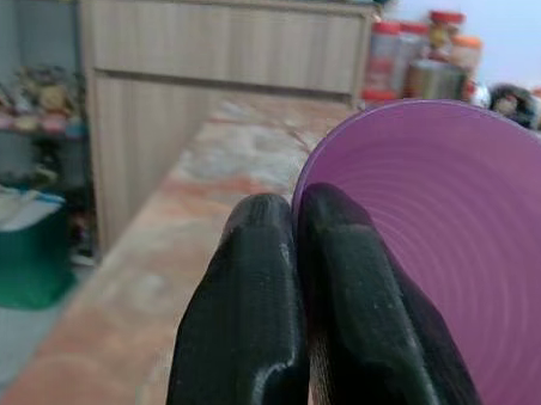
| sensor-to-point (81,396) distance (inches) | 10 |
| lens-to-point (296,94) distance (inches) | 36 |
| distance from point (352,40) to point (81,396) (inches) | 30 |
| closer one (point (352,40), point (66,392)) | point (66,392) |
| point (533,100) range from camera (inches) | 50 |
